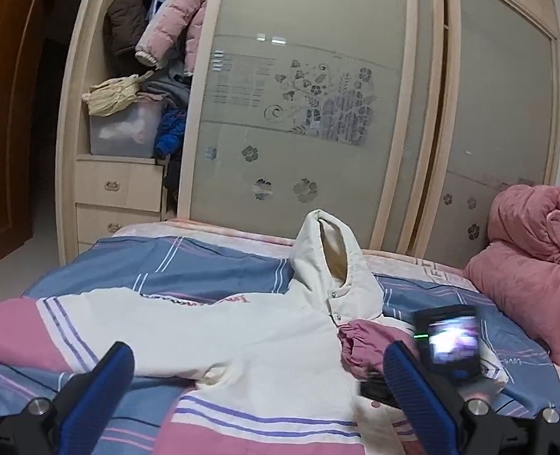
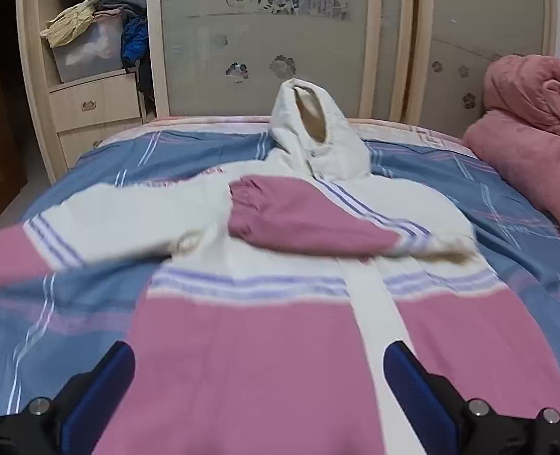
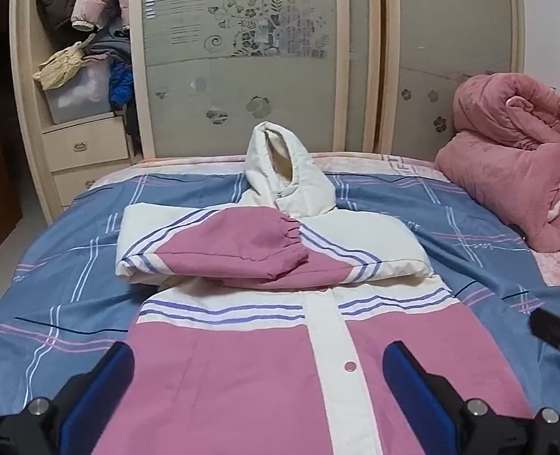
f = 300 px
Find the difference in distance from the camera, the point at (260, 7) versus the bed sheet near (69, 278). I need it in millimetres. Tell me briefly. 433 millimeters behind.
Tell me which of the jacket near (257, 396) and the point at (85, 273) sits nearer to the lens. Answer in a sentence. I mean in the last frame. It's the jacket near (257, 396).
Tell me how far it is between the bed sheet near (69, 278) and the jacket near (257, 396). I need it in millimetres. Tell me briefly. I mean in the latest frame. ~432 millimeters
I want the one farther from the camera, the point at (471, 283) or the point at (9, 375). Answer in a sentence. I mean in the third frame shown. The point at (471, 283) is further.
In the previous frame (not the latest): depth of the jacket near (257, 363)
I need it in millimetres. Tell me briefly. About 263 millimeters from the camera.
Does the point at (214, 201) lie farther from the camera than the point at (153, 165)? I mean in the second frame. no
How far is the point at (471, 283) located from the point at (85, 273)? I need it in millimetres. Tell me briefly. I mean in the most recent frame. Just about 733 millimeters.
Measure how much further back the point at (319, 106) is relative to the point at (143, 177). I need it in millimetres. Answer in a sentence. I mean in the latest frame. Depth difference is 287 millimeters.
